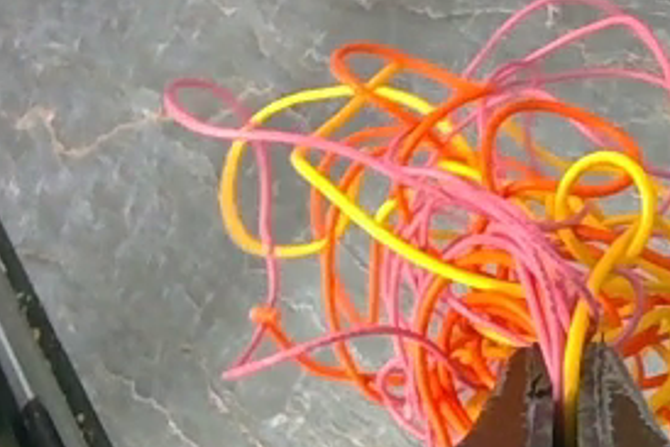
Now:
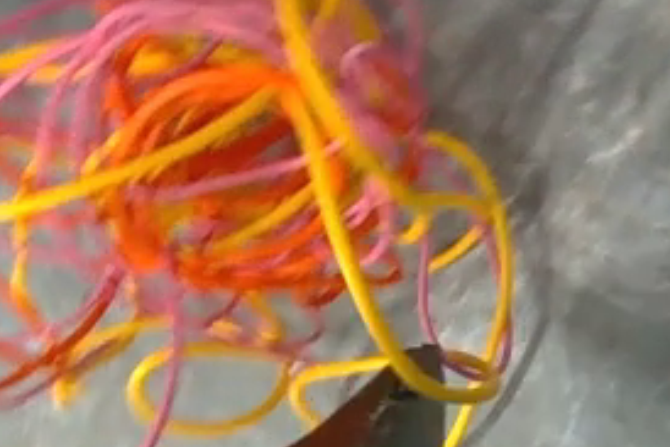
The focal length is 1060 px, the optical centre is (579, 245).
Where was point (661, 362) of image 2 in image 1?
out of view
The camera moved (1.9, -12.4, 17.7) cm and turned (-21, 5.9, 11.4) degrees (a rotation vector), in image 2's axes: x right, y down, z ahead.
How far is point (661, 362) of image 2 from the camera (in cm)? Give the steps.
Match in image 1: out of view, so can't triangulate
Depth: about 16.5 cm
